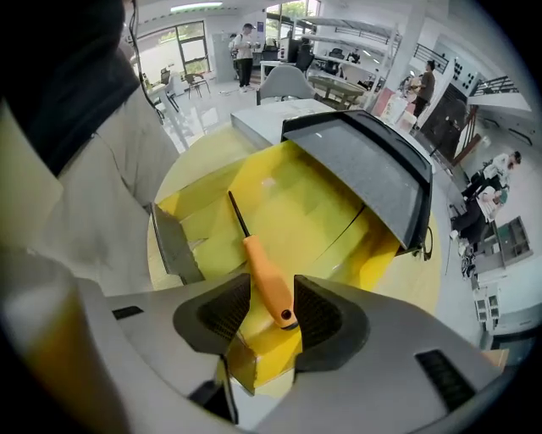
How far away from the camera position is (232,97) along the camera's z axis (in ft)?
8.205

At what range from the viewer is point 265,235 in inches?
6.04

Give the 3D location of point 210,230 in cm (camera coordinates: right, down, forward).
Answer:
(-7.6, 2.1, 15.3)

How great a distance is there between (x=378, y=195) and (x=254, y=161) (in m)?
0.157

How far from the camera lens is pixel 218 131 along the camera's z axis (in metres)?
0.268

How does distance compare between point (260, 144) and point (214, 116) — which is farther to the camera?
point (214, 116)

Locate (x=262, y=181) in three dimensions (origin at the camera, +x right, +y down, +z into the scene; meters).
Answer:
(-0.014, -0.046, 0.185)

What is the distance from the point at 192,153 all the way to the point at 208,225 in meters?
0.185

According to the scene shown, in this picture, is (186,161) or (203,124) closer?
(186,161)

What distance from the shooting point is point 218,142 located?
0.816 feet

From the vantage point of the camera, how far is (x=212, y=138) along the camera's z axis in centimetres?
25.6

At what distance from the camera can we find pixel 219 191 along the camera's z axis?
16.4 centimetres

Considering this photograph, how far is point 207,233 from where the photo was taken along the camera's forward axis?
15.1cm

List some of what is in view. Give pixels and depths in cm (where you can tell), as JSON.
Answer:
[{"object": "box", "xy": [182, 203], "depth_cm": 14.0}, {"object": "screwdriver", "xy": [268, 284]}]

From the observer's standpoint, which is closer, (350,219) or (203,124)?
(350,219)

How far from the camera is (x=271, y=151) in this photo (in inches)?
6.51

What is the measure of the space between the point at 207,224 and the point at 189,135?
2625mm

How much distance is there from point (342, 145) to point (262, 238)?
168 millimetres
